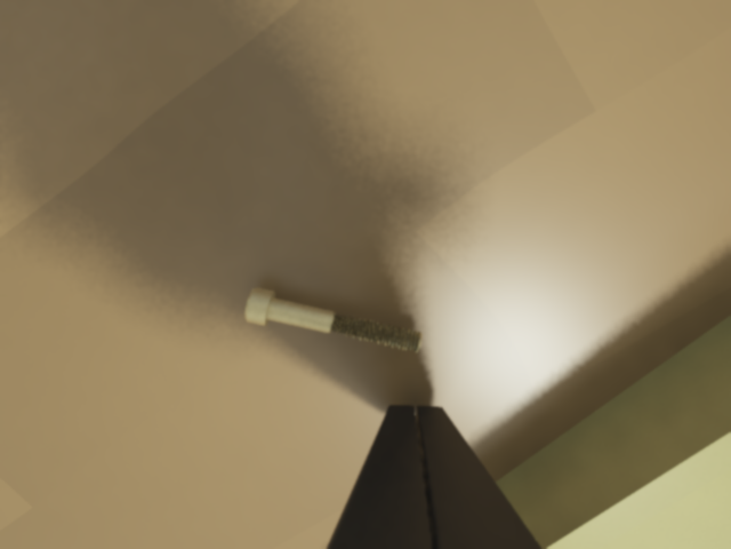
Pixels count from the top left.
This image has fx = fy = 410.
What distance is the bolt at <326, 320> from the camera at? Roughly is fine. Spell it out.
nine centimetres

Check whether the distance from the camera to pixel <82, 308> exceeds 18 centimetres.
no

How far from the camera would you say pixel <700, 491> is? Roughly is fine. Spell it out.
eleven centimetres

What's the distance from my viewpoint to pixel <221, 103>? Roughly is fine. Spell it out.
eight centimetres

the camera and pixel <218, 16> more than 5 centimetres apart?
yes

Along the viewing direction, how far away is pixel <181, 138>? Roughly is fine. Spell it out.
eight centimetres

